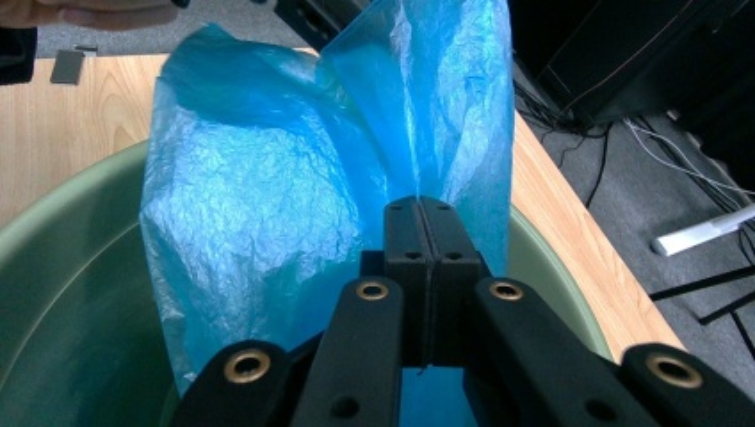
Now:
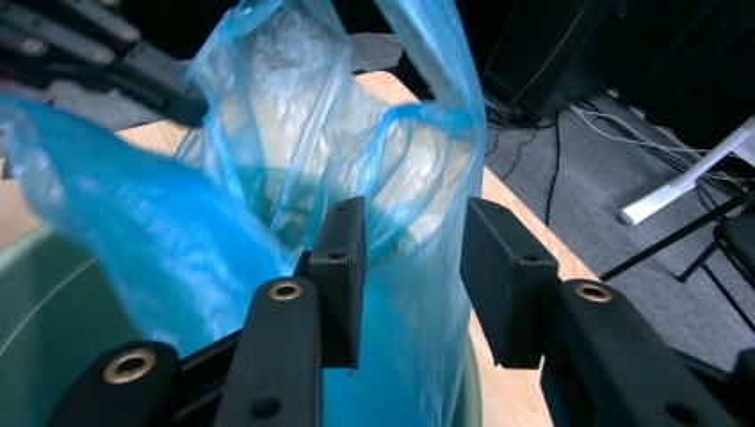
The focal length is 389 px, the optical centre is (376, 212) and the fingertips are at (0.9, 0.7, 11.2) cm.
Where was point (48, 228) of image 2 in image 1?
[137, 157]
